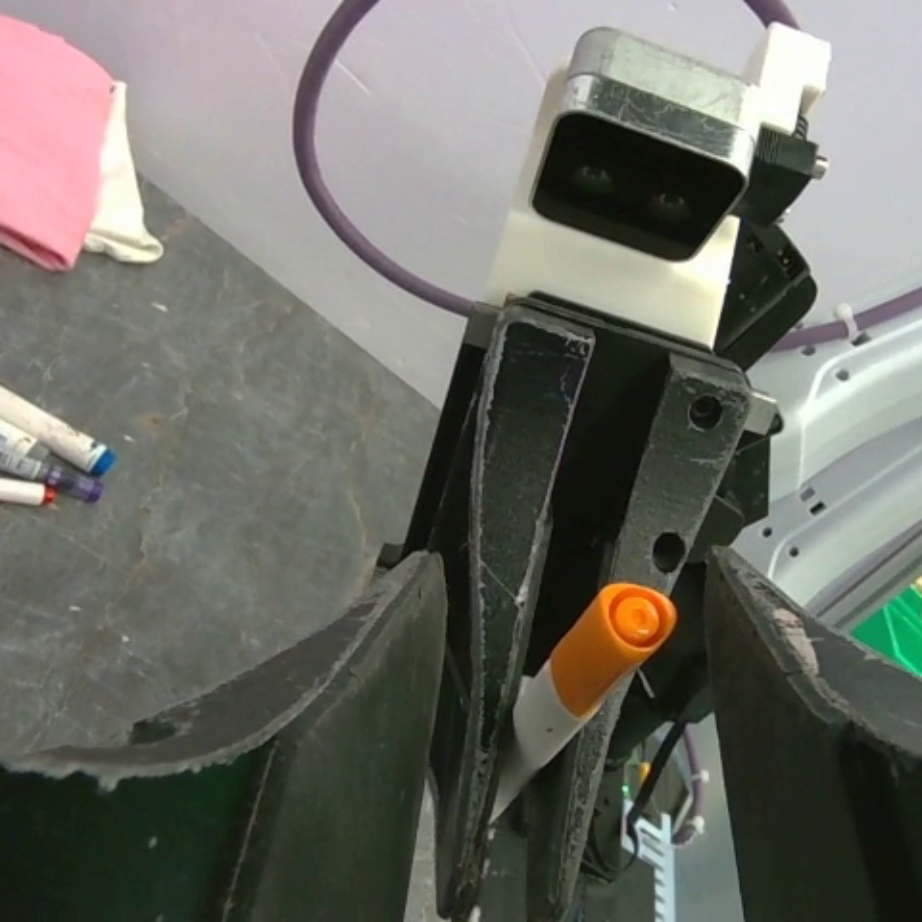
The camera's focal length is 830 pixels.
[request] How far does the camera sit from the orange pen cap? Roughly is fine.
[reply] From the lens, the orange pen cap is about 12 cm away.
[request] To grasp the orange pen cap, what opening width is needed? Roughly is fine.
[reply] The orange pen cap has a width of 1 cm.
